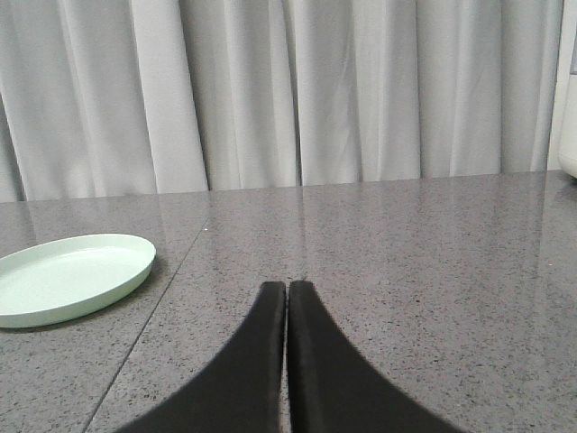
> Would the hand remain short of the plate following a 14 cm forward move along its axis? (yes/no)
Yes
> What lateral offset do the fingertips have to make up to be aligned with the plate?
23.2 cm left
